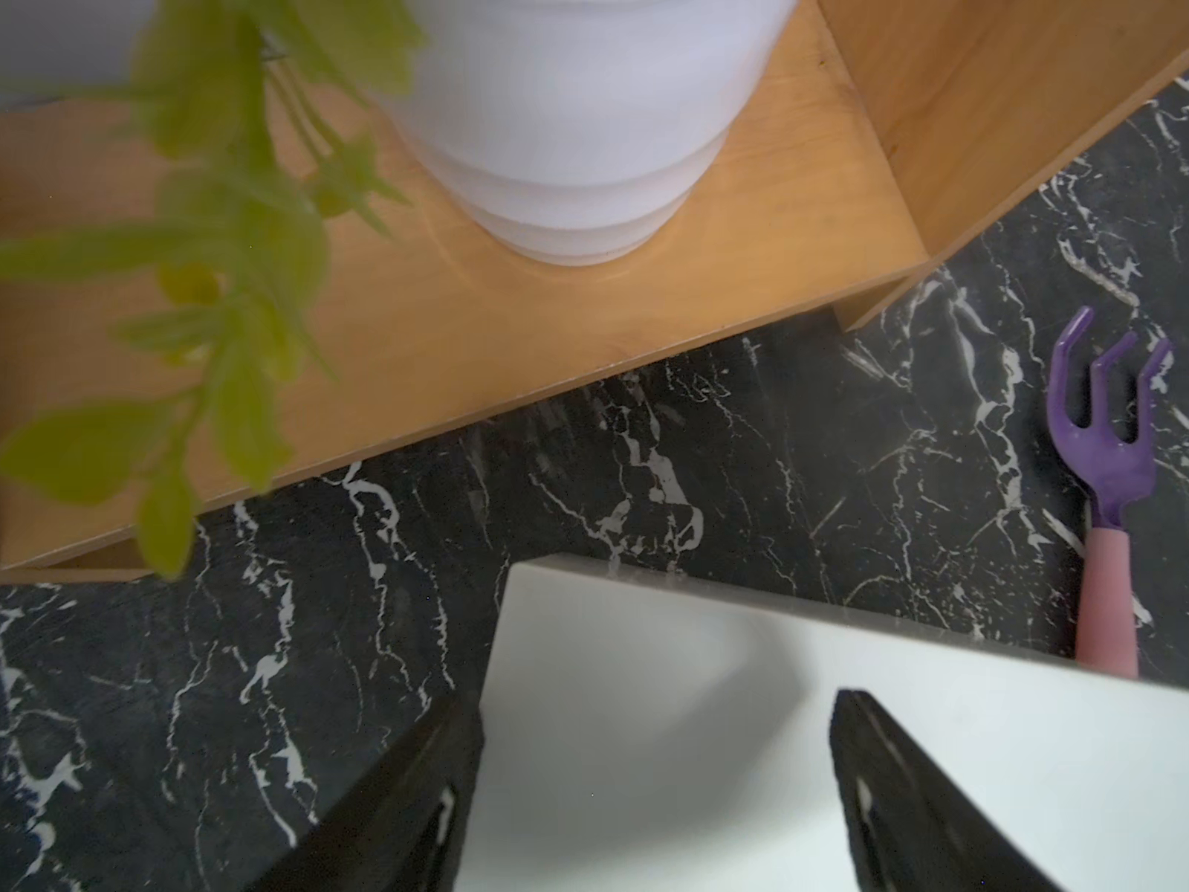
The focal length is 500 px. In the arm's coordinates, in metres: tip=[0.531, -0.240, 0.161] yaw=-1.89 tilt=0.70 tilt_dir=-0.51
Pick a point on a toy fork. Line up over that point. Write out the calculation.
Toy fork: at (1115, 469)
Where the gripper would land: (653, 700)
Gap right in the image ≈ 0.287 m
Gap up in the image ≈ 0.074 m
Image right, in the arm's axes = (cos(yaw), sin(yaw)) = (cos(-1.89), sin(-1.89)) = (-0.314, -0.949)
Image up, in the arm's axes = (-sin(yaw), cos(yaw)) = (0.949, -0.314)
Move = gap right × image right + gap up × image up = 0.287 × (-0.314, -0.949) + 0.074 × (0.949, -0.314) = (-0.020, -0.296) m
New position = tip + move = (0.531, -0.240) + (-0.020, -0.296) = (0.511, -0.536) m
Length of the move = √((-0.020)² + (-0.296)²) = 0.297 m
Lined up to begin with (within 0.02 m)? 0.297 ≥ 0.02, so no
